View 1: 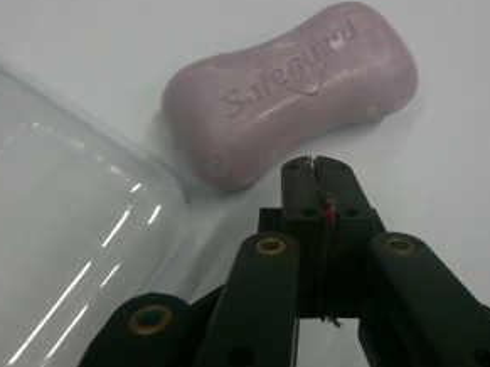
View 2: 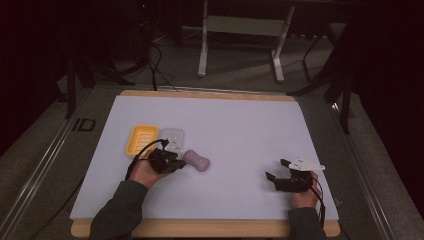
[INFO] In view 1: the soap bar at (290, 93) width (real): 3.9 cm
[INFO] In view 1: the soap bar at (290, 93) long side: 8.9 cm
